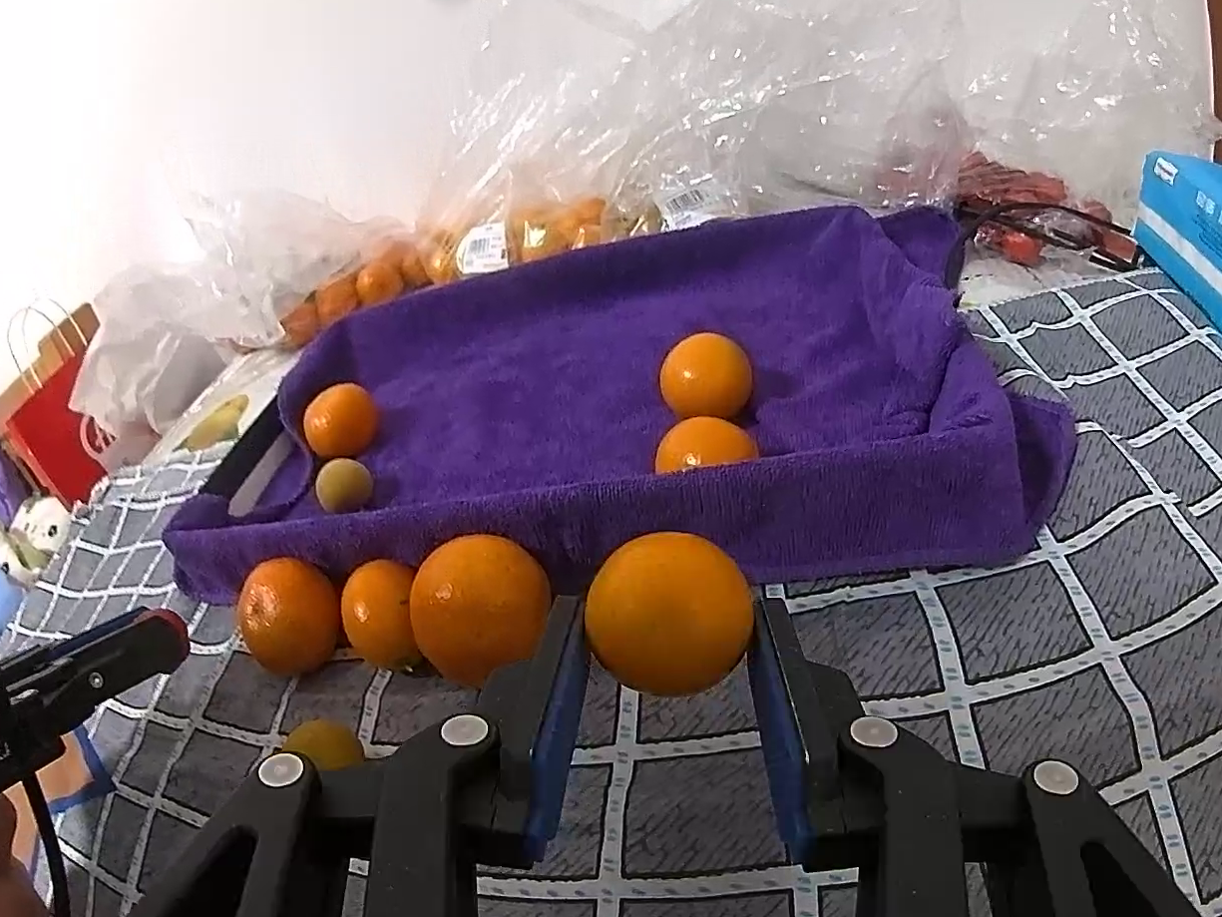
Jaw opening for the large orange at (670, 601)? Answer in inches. around 1.2 in
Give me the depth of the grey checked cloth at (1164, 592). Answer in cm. around 12.4 cm
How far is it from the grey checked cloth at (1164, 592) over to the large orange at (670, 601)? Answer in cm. around 13.7 cm
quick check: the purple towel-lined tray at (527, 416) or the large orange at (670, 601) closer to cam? the large orange
